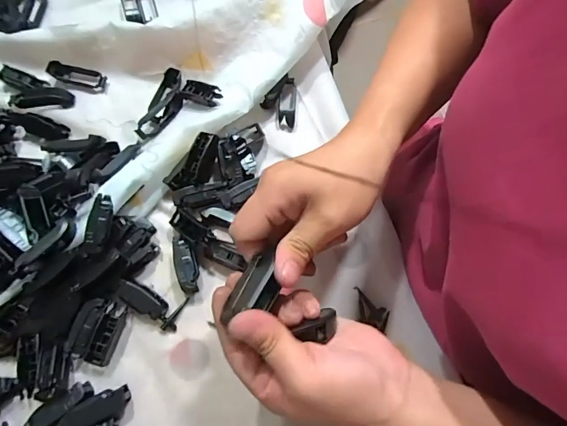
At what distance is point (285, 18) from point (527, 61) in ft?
0.750

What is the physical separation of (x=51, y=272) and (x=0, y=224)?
5.4 centimetres

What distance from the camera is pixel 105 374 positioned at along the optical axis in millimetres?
301

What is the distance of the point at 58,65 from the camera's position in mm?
371

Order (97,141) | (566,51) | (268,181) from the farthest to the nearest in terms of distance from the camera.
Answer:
(97,141) → (268,181) → (566,51)

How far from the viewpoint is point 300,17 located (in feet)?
1.117

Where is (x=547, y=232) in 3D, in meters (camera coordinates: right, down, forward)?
(0.120, 0.009, 0.170)

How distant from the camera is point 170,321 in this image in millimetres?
313

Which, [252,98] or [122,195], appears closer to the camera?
[122,195]

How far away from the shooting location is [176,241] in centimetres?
32.1

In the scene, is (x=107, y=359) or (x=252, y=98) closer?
(x=107, y=359)

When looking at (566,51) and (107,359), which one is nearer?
(566,51)

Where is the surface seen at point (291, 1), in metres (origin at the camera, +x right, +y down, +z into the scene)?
(0.007, -0.194, 0.342)

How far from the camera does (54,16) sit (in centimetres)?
40.0

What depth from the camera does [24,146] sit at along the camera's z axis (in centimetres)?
35.8

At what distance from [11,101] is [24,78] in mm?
27

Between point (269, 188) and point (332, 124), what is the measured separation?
6.98 inches

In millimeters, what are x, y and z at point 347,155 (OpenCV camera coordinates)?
(39, -35, 228)

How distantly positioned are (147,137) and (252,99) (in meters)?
0.108

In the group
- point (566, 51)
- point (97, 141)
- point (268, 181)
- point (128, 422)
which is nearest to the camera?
point (566, 51)

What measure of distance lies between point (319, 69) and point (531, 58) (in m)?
0.233

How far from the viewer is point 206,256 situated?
32.4 centimetres

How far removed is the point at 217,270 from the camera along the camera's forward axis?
329 mm
